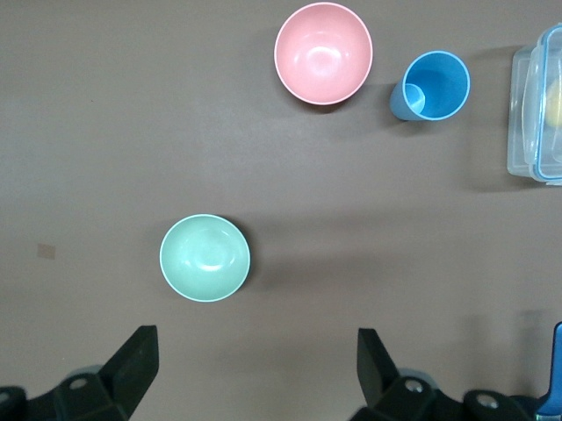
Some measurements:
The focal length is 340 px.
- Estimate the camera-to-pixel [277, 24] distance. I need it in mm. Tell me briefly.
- Close to 513 mm.
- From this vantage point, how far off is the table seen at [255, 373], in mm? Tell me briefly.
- 588 mm from the camera.
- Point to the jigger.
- The camera can't see the jigger from here.
